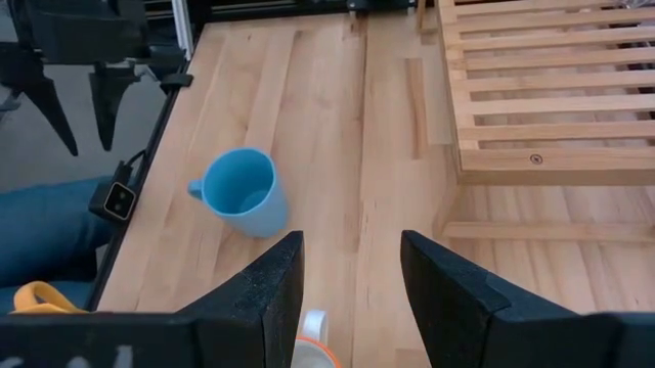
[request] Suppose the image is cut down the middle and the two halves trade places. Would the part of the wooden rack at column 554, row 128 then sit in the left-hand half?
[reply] yes
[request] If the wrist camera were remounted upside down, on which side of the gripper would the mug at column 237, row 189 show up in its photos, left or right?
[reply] right
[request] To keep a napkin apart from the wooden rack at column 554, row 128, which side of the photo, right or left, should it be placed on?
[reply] left
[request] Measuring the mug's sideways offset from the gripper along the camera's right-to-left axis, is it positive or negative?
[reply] positive
